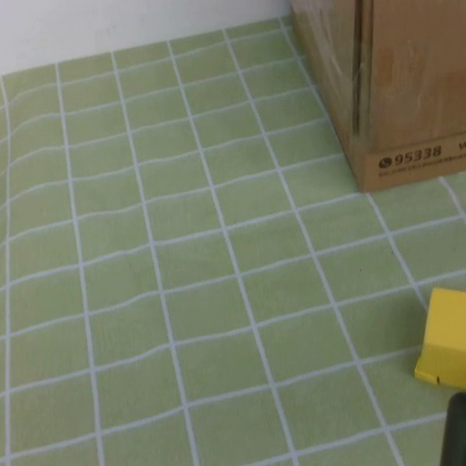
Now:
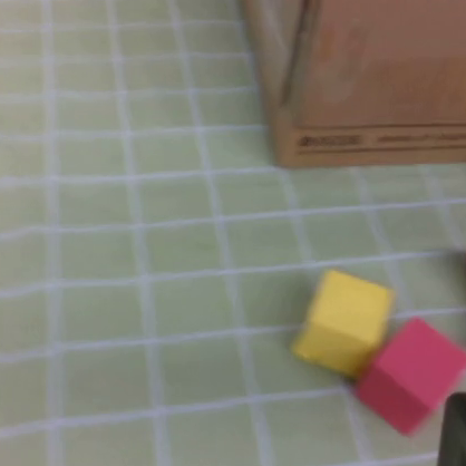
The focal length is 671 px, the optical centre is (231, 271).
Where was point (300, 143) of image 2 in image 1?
[380, 165]
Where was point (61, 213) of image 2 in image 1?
[166, 275]
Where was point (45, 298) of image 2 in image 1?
[166, 359]
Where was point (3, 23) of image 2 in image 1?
[82, 107]
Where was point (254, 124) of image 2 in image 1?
[331, 154]
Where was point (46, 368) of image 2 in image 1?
[180, 426]
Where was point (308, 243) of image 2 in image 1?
[408, 262]
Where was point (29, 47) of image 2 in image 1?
[109, 124]
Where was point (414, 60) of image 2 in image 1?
out of view
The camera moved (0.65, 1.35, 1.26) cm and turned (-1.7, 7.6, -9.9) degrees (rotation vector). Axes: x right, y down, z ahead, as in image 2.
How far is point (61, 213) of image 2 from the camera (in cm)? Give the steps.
Match in image 1: (166, 275)
Lens distortion: small
With the camera's turn undone = (166, 275) rotated by (1.7, -7.6, 9.9) degrees = (77, 236)
Shift in y = 236 - 213 = 23 px
Pixels from centre = 236 - 271 = -35 px
Depth = (focal length * move down - pixels from centre * move ahead) / shift = (671 * 1.35 - (-35) * 1.26) / 23 = (905.85 - (-44.1)) / 23 = 949.95 / 23 = 41.3 cm
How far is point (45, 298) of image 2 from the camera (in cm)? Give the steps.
Match in image 1: (166, 359)
Lens distortion: small
With the camera's turn undone = (166, 359) rotated by (1.7, -7.6, 9.9) degrees = (62, 320)
Shift in y = 320 - 298 = 22 px
Pixels from centre = 320 - 271 = 49 px
Depth = (focal length * move down - pixels from centre * move ahead) / shift = (671 * 1.35 - 49 * 1.26) / 22 = (905.85 - 61.74) / 22 = 844.11 / 22 = 38.4 cm
